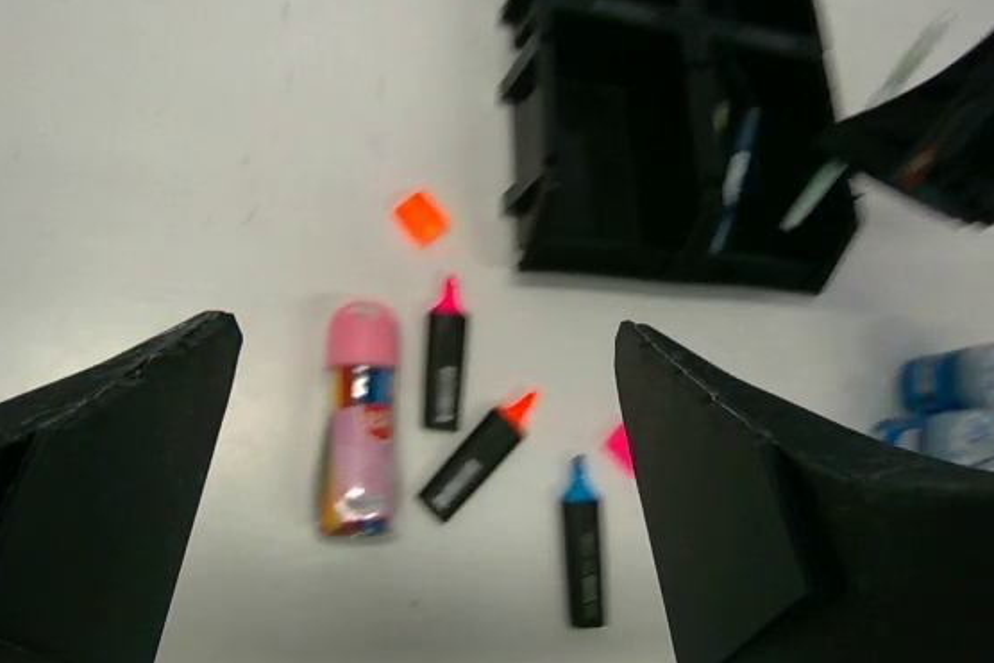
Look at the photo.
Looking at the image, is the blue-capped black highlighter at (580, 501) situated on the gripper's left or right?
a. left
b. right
b
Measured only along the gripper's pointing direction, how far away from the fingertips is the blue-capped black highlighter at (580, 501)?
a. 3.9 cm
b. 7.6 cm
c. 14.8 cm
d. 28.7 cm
b
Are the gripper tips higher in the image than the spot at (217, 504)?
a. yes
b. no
a
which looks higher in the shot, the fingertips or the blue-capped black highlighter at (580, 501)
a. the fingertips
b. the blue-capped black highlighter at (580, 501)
a
